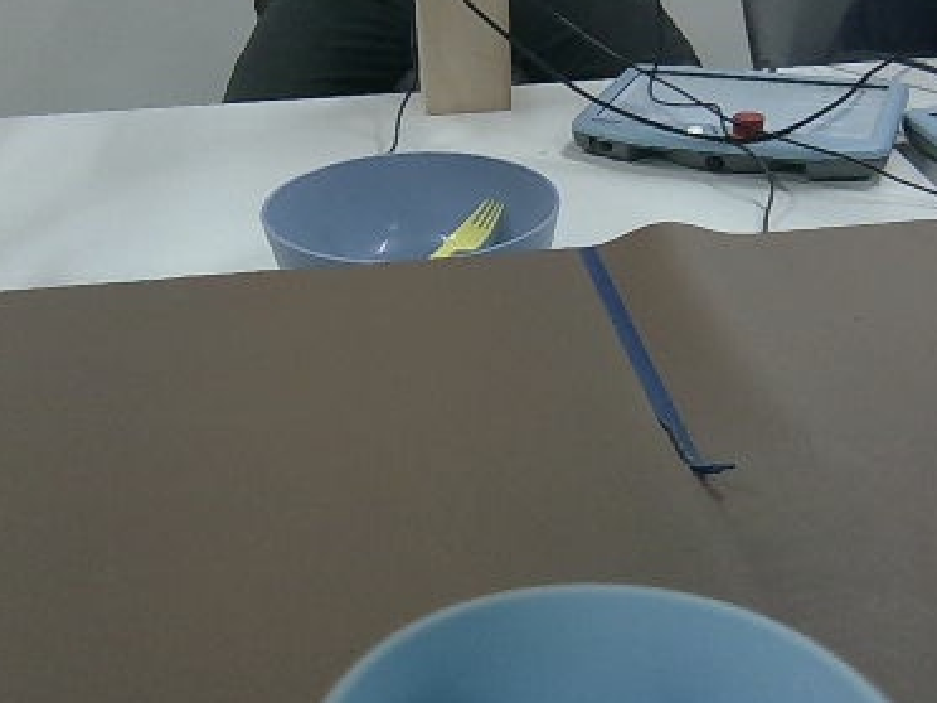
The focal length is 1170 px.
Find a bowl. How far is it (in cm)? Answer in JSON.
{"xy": [369, 210], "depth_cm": 83.9}
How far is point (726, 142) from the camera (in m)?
1.054
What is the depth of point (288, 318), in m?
0.617
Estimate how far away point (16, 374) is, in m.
0.573
